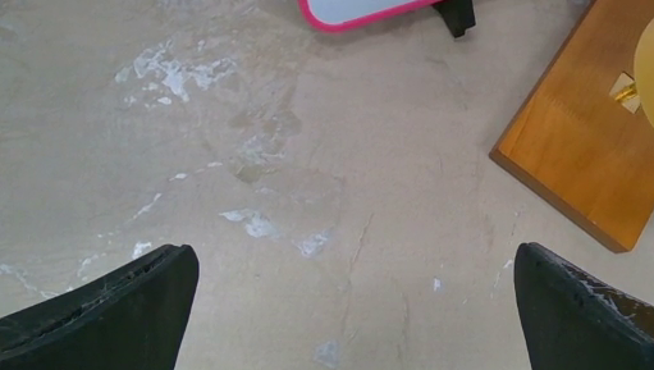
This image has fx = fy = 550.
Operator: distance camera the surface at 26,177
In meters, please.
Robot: 0.357 m
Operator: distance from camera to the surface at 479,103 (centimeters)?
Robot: 39.9 cm
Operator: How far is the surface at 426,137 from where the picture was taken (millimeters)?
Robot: 389 mm
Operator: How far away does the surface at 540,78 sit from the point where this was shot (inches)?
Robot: 15.6 in
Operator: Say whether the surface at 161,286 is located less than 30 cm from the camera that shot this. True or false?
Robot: true
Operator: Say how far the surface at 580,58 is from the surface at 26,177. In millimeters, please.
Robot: 389 mm
